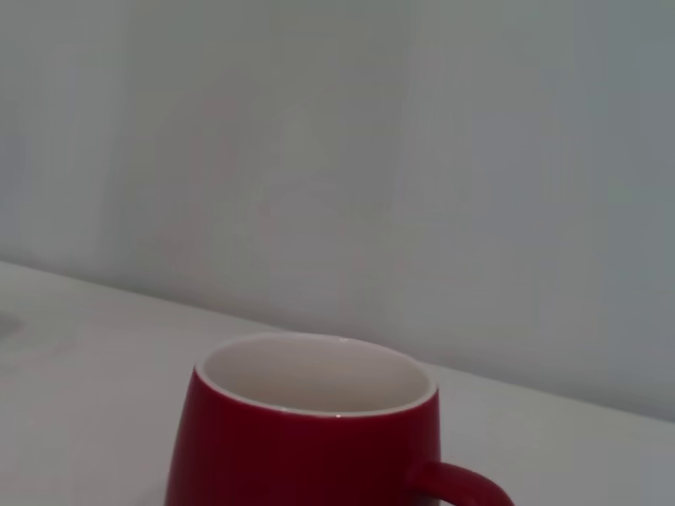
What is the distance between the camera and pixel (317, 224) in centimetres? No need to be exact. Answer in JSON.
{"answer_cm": 54}

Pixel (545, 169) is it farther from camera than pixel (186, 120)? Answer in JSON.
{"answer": false}

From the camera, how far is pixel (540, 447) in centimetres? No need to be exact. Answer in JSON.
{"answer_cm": 41}

